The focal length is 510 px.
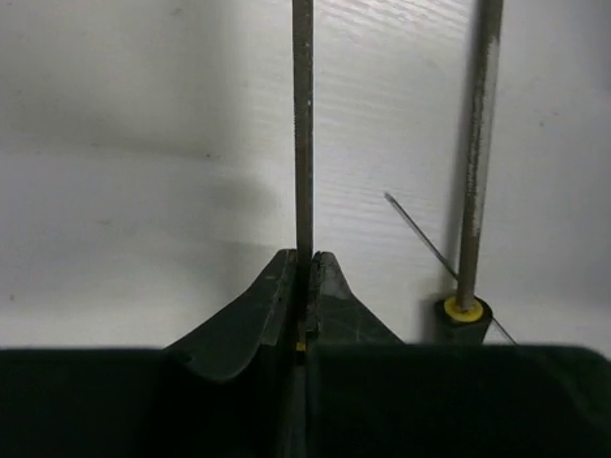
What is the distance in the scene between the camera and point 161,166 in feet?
0.535

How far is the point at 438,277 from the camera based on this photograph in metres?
0.222

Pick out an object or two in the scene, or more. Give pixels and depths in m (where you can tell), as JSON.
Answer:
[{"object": "black-handled screwdriver", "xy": [303, 81]}, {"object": "yellow-black screwdriver", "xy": [477, 120], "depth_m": 0.183}]

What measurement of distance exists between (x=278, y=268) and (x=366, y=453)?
95mm

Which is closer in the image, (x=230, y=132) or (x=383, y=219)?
(x=230, y=132)

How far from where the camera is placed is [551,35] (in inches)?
6.81

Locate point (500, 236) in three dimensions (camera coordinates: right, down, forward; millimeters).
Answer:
(85, 3, 219)

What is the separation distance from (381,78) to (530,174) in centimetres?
8.2

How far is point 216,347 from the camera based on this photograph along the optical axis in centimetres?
8.0

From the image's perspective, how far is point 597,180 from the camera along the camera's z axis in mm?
217

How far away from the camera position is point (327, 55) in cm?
15.7

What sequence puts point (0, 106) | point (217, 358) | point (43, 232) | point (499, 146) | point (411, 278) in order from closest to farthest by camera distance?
point (217, 358) → point (0, 106) → point (43, 232) → point (499, 146) → point (411, 278)

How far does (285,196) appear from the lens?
181mm

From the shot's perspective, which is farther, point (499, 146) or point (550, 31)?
point (499, 146)

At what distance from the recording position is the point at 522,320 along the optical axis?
255mm

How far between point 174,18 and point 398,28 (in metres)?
0.069

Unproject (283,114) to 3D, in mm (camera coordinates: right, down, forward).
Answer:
(-7, -37, 164)

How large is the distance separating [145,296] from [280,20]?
108 mm
